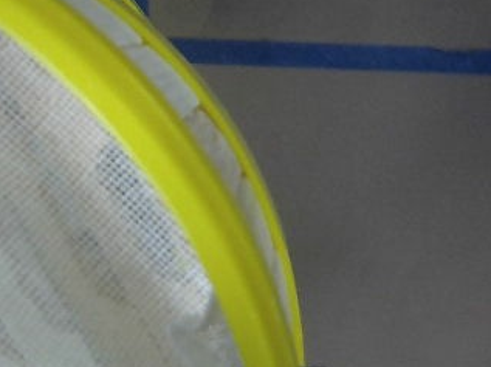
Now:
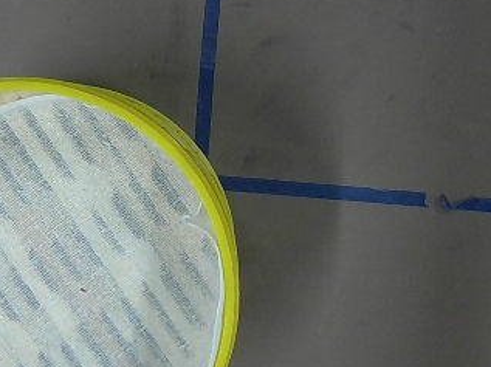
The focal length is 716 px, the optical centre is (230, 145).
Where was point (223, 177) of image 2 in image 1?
[179, 40]
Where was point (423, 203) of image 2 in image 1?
out of view
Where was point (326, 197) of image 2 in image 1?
[355, 67]
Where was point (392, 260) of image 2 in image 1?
[469, 169]
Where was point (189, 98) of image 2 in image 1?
out of view
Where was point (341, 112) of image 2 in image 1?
out of view
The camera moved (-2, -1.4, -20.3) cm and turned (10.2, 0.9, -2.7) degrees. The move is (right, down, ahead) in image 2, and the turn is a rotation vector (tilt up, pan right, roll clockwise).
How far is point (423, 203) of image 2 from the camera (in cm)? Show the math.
Same point in image 1: out of view, so can't triangulate
Estimated depth ≈ 48.7 cm
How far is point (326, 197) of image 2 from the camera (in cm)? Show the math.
Same point in image 1: (355, 67)
Lens distortion: small
Corrected for the turn = (355, 67) rotated by (-10.2, -0.9, 2.7) degrees = (344, 201)
Shift in x = 344 − 326 = 18 px
Pixels from centre = 344 − 230 = 114 px
Depth = (focal length × move right − pixels from centre × move ahead) / shift = (716 × (-2) − 114 × (-20.3)) / 18 = (-1432 − (-2314.2)) / 18 = 882.2 / 18 = 49.0 cm
